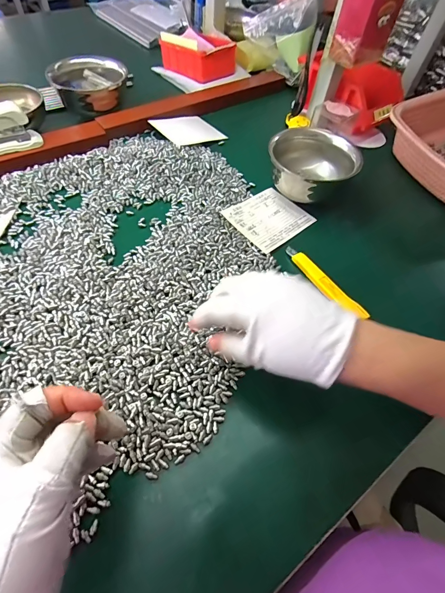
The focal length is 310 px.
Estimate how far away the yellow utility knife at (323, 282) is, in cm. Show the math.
Edge pixels: (286, 248), (364, 319)
True span parallel to the image plane ≈ 12.7 cm
Apparent span = sqrt((364 - 286)^2 + (319 - 248)^2) = 105 px
Depth = focal length * true span / apparent span = 310 * 12.7 / 105 = 37.5 cm
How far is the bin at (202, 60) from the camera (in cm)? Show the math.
Edge pixels: (162, 62), (235, 57)
True span parallel to the image plane ≈ 15.0 cm
Apparent span = sqrt((235 - 162)^2 + (62 - 57)^2) = 73 px
Depth = focal length * true span / apparent span = 310 * 15.0 / 73 = 63.7 cm
